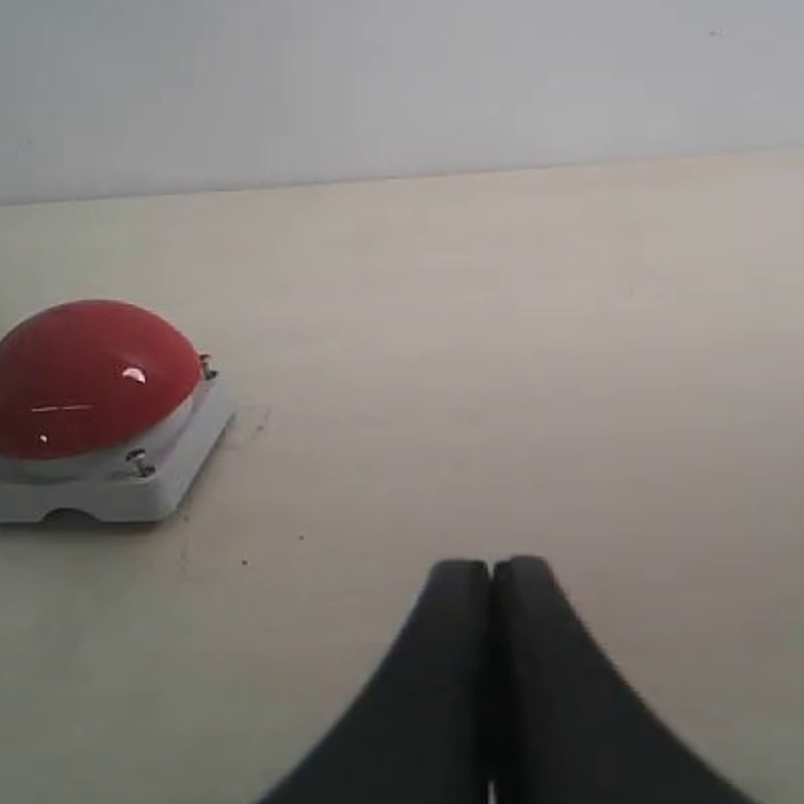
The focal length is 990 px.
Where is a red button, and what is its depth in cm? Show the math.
Location: (87, 381)
Edges: (102, 301), (102, 520)
Apparent span = 520 - 301 = 219 px
Real span: about 9.1 cm
Distance = focal length * real span / apparent span = 990 * 9.1 / 219 = 41.1 cm
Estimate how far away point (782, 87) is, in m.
0.647
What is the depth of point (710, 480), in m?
0.402
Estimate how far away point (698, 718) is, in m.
0.310
